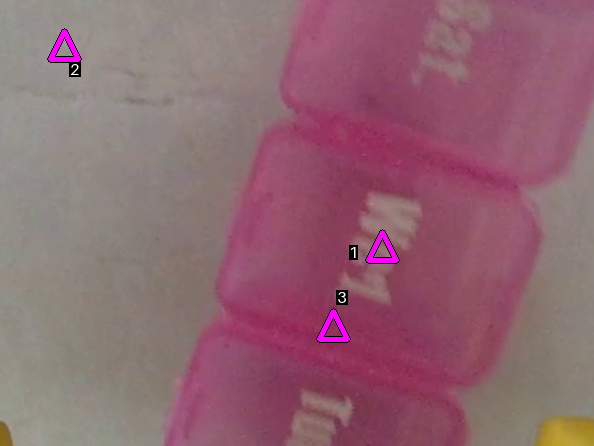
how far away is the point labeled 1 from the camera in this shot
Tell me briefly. It's roughly 9.3 cm from the lens.
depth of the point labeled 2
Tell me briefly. Looks like 11.3 cm.
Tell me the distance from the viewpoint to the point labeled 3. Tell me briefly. Around 9.5 cm.
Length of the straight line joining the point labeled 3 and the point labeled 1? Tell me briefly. 1.2 cm
